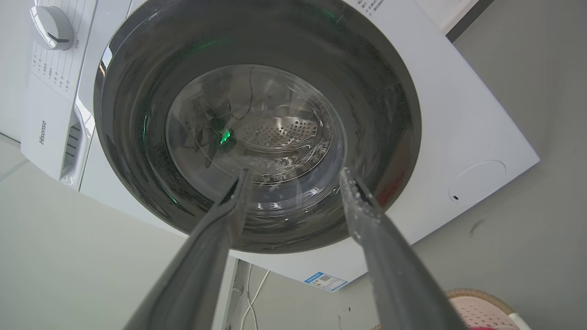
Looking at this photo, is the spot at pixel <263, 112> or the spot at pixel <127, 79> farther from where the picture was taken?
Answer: The more distant is the spot at pixel <263, 112>.
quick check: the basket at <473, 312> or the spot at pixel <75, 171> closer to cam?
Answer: It looks like the basket at <473, 312> is nearer.
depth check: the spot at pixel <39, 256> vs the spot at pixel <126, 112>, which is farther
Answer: The farther one is the spot at pixel <39, 256>.
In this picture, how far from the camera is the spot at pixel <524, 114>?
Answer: 51.3 cm or so.
